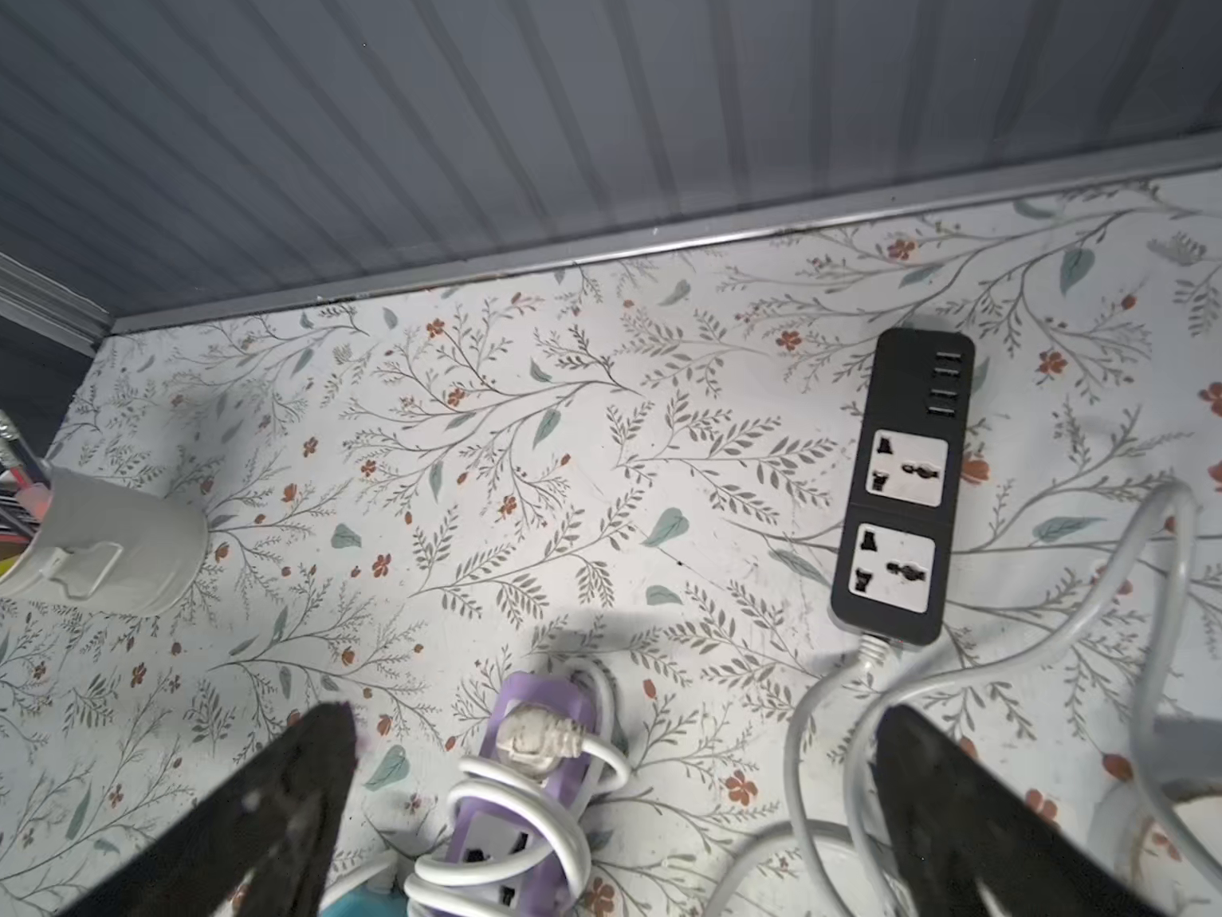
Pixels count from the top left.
### how long is the black power strip at [899, 520]
Use centimeters. Just the number.
15.6

### I want the one farther from the camera, the black power strip at [899, 520] or the pencil cup.
pencil cup

### Looking at this photo, what's the depth of the purple power strip at [527, 692], in centimeters? Just the number.
29.0

